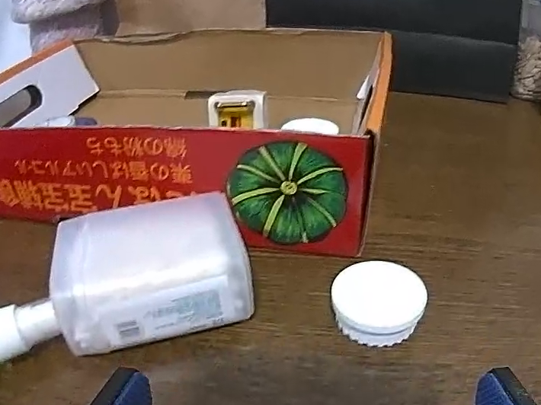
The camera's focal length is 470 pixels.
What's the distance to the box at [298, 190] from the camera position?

It's 21.9 cm away.

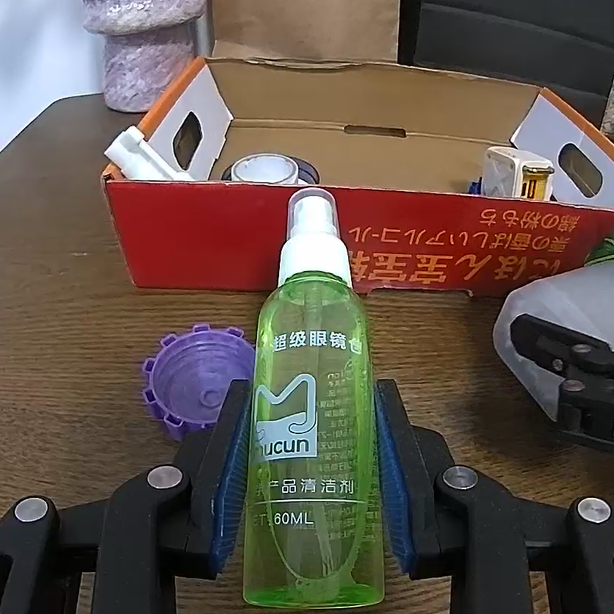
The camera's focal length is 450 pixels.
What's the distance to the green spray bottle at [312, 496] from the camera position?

It's 8.5 cm away.

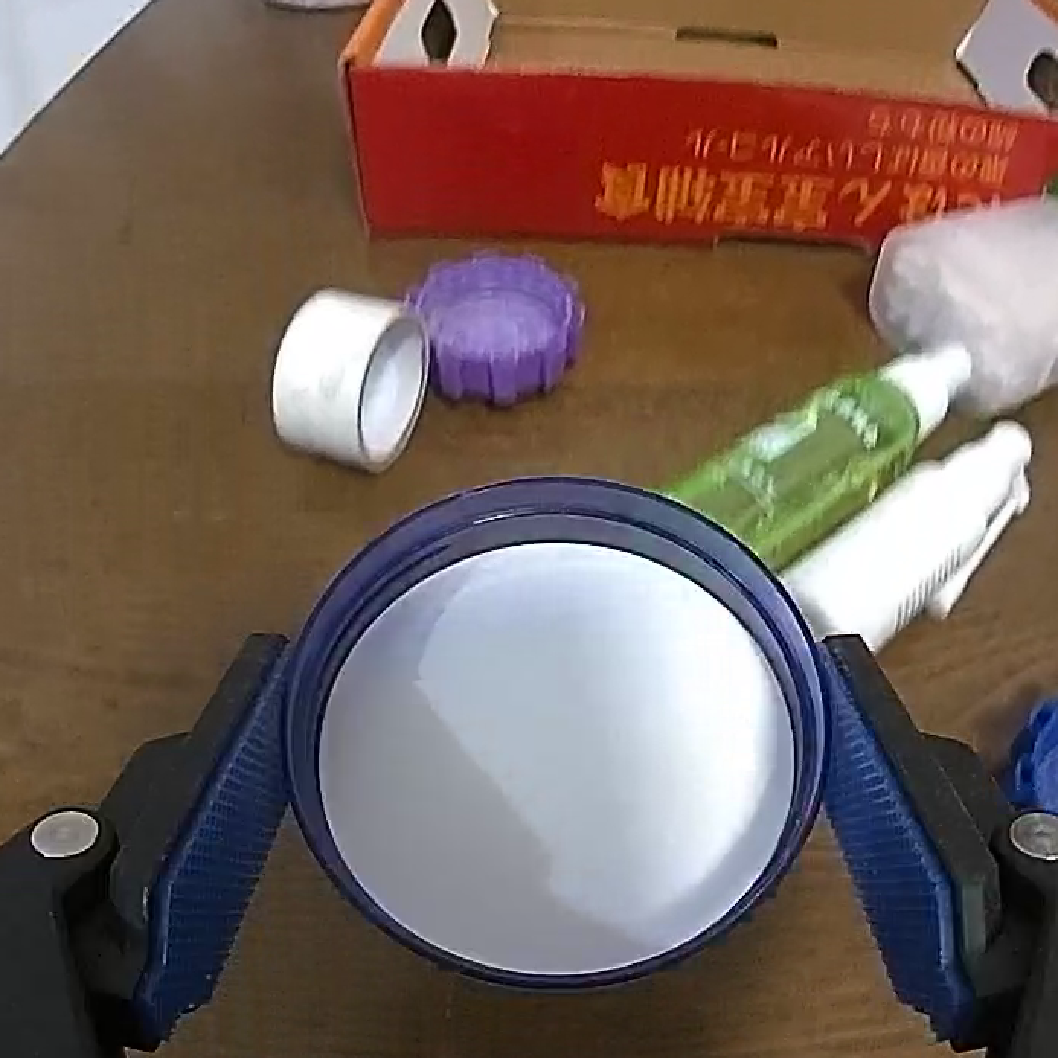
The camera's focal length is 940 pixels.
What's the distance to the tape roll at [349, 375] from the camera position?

It's 23.1 cm away.

